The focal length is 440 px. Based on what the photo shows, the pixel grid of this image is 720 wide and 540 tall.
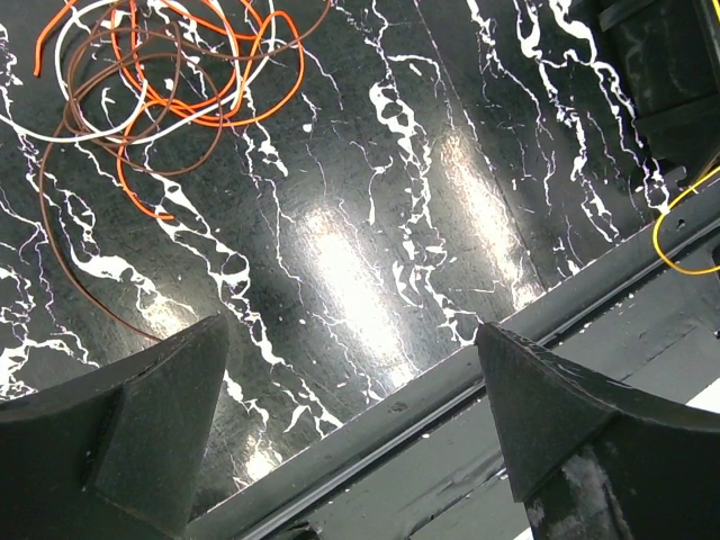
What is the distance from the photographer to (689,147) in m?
0.335

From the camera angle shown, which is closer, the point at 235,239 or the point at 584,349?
the point at 235,239

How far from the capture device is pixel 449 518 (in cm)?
33.8

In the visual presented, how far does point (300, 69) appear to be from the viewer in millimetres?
294

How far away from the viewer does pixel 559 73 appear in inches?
13.59

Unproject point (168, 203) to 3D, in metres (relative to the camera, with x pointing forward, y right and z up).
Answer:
(0.280, -0.124, 0.046)

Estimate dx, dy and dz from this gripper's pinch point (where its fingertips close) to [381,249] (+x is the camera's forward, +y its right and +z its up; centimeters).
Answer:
(16.8, 1.7, 3.7)

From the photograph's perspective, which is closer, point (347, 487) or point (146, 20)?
point (146, 20)

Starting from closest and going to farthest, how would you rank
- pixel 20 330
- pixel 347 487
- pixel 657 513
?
pixel 657 513
pixel 20 330
pixel 347 487

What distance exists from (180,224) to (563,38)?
1.060 ft

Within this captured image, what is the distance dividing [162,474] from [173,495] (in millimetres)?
11

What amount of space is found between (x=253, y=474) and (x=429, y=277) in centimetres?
18.7

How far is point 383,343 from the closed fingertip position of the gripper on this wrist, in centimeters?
17.6

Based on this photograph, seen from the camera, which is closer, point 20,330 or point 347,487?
point 20,330

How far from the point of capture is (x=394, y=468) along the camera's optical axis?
328mm

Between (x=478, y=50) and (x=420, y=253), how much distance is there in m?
0.160

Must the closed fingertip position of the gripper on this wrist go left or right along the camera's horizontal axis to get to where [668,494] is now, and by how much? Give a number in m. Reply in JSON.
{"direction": "right", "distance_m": 0.046}

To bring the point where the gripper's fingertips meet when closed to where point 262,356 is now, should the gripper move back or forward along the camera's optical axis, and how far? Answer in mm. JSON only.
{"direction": "forward", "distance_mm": 151}

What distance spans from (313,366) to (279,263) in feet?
0.249

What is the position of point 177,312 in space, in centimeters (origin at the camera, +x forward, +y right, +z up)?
(28.5, -12.0, -2.5)

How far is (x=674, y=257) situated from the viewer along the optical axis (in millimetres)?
389

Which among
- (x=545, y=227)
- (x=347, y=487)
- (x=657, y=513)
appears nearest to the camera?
(x=657, y=513)

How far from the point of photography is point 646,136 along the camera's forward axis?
36.5 cm

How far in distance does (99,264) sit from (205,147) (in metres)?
0.099

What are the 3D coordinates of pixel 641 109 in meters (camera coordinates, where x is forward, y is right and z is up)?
(0.358, 0.231, 0.136)

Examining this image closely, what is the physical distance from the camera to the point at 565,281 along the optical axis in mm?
358

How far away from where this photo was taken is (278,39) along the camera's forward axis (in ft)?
0.953
